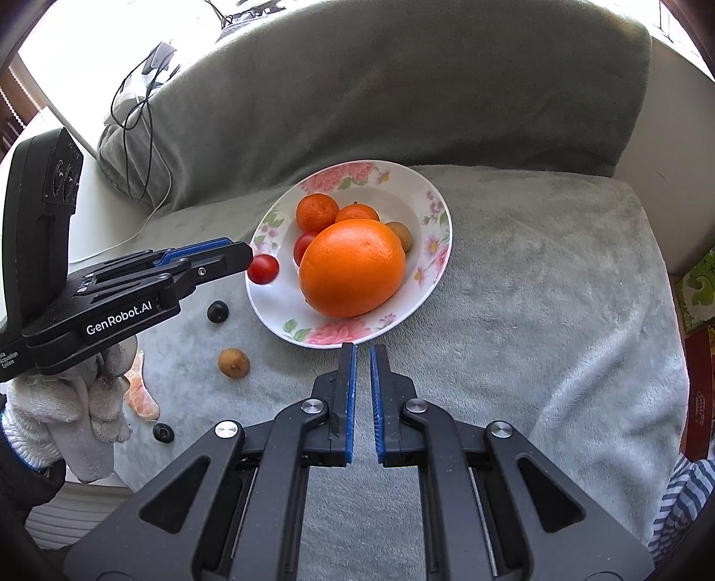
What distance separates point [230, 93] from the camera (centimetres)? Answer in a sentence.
From the viewpoint of this photo, point [230, 93] is 22.4 cm away.
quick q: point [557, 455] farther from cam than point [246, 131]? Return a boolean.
false
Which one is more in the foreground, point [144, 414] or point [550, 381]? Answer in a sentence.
Checking point [144, 414] against point [550, 381], the one with less depth is point [550, 381].
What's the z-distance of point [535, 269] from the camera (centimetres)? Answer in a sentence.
Point [535, 269] sits 18.5 cm from the camera.
